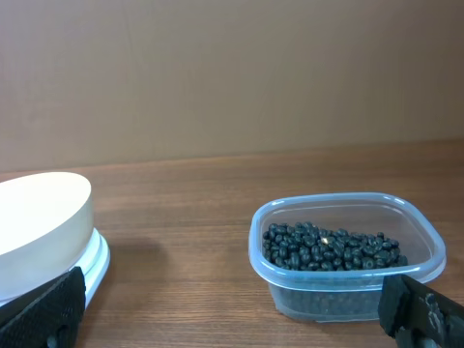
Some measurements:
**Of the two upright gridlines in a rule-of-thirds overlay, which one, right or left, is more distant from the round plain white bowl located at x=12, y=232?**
Right

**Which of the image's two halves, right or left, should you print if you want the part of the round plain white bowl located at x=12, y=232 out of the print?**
Right

